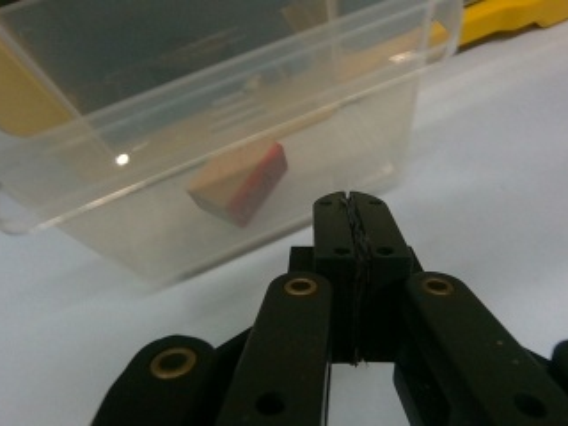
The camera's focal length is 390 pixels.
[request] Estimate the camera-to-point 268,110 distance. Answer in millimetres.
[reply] around 93 millimetres
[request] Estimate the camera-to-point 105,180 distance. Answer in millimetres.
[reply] around 94 millimetres
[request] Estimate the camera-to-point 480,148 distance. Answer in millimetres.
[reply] around 181 millimetres
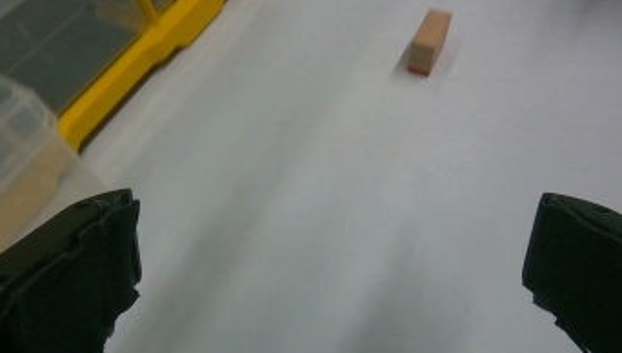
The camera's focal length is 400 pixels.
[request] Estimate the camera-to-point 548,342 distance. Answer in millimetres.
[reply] around 173 millimetres
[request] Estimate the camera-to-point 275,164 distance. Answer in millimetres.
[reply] around 233 millimetres
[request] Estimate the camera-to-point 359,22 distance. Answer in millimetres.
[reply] around 300 millimetres
